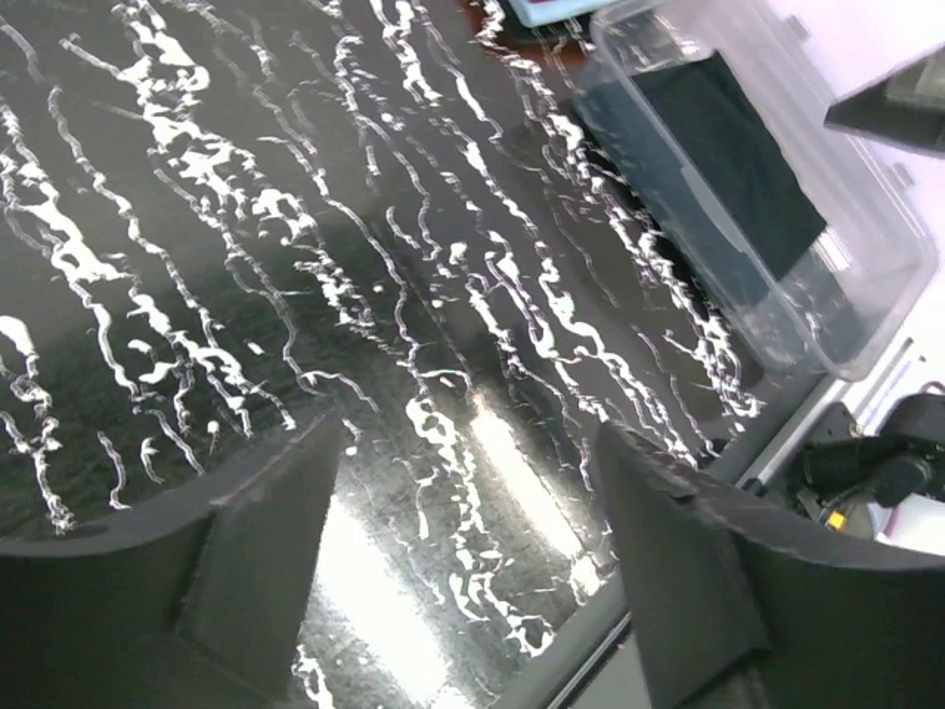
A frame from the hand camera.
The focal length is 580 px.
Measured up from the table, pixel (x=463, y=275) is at 0 mm.
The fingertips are 261 mm off the table.
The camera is 396 mm above the table.
